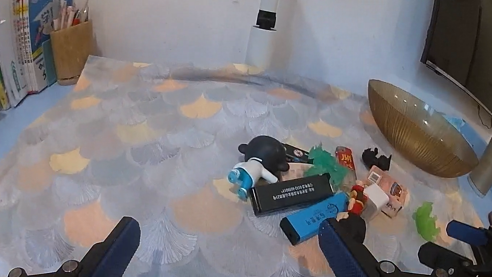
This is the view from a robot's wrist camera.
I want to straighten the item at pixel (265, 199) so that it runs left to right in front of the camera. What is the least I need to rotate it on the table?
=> 17 degrees.
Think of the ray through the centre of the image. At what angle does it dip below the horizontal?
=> 34 degrees.
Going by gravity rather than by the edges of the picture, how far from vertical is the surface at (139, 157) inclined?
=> 90 degrees.
